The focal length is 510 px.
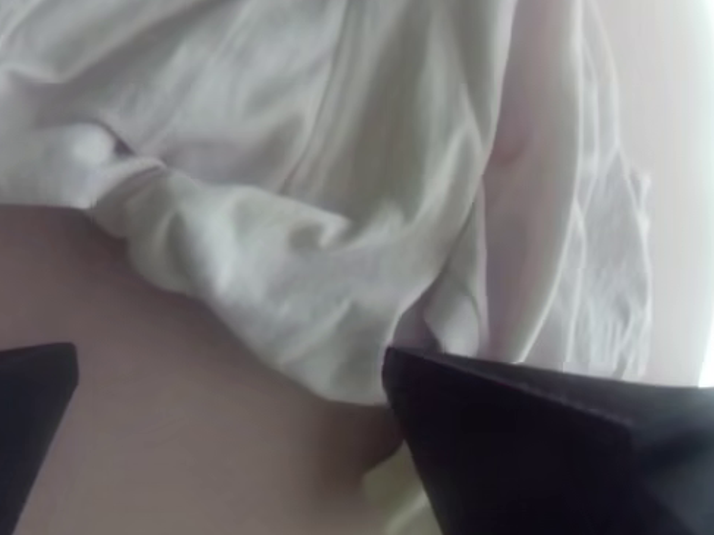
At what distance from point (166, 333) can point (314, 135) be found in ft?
0.274

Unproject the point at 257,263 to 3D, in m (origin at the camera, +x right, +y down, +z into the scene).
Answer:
(-0.025, -0.001, 0.125)

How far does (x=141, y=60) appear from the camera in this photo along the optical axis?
4.54 inches

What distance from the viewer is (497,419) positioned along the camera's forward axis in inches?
2.86

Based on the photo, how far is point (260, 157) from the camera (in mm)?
131

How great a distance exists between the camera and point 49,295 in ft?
0.455

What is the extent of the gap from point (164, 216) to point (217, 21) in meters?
0.057

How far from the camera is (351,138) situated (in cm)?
13.8

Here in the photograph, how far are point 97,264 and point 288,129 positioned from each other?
75mm

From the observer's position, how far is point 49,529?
15.2 cm

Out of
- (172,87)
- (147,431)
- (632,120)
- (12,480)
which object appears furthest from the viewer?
(632,120)

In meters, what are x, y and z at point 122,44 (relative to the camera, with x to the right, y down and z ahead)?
(-0.071, -0.070, 0.134)

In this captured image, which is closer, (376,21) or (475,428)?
(475,428)

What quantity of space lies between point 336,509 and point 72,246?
16.5 centimetres

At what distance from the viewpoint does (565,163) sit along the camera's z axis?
17.3 cm

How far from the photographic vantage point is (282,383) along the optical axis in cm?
18.7

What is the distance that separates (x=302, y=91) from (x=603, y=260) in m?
0.230

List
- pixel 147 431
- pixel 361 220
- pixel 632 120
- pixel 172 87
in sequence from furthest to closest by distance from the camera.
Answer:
pixel 632 120, pixel 147 431, pixel 361 220, pixel 172 87

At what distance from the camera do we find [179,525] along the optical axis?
0.589 ft

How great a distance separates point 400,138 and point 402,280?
0.130ft

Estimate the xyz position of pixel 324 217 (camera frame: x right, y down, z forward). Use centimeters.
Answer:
(-0.8, -1.3, 13.3)

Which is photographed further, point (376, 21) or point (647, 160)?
point (647, 160)

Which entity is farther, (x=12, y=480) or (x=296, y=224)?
(x=296, y=224)
